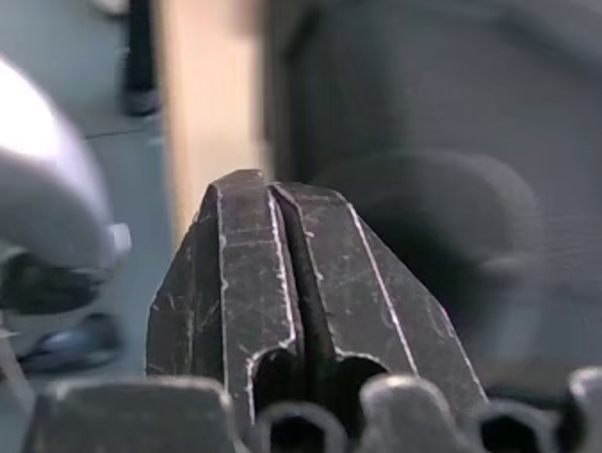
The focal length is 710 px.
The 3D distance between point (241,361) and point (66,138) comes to 418 mm.
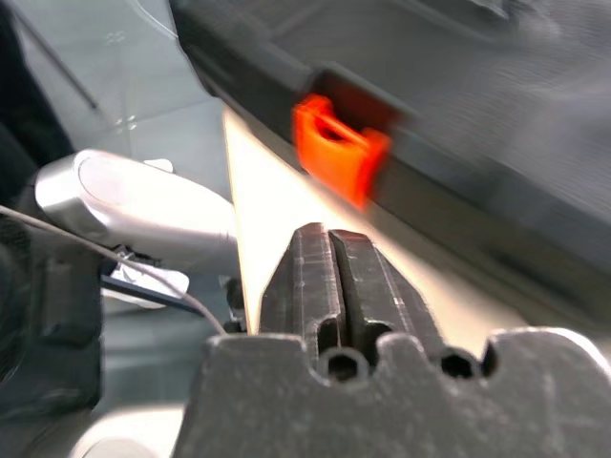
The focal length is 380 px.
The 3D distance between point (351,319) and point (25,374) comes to 250 mm.
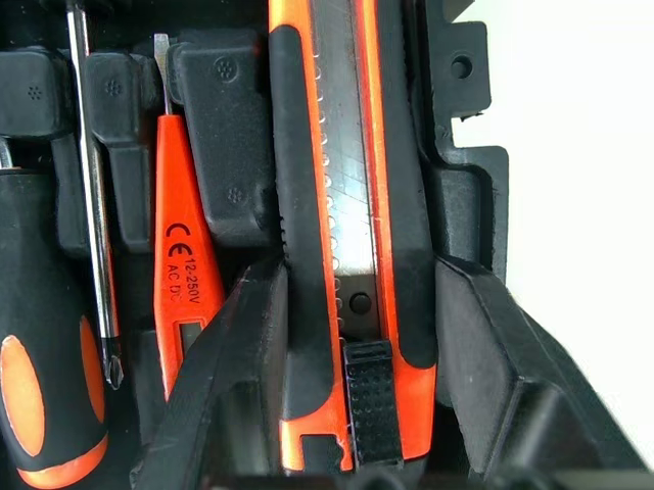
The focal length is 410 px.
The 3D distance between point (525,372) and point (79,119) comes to 108 mm.
